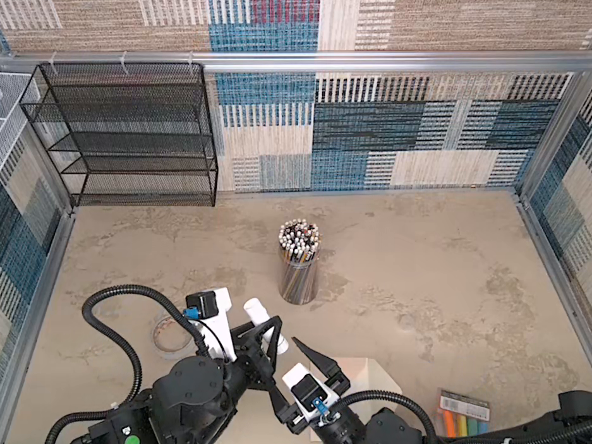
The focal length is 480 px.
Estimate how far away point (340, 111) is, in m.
1.081
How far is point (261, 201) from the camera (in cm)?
124.4
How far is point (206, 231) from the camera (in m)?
1.164
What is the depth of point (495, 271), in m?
1.076
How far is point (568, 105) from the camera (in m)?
1.035
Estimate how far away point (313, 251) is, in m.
0.900
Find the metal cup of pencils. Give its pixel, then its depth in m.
(298, 239), 0.893 m
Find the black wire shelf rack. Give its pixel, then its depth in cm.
(112, 134), 111.7 cm
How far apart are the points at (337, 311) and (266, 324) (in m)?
0.393
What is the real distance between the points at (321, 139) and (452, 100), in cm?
30.2
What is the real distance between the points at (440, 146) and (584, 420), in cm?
79.2
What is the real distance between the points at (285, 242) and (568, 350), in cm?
60.9
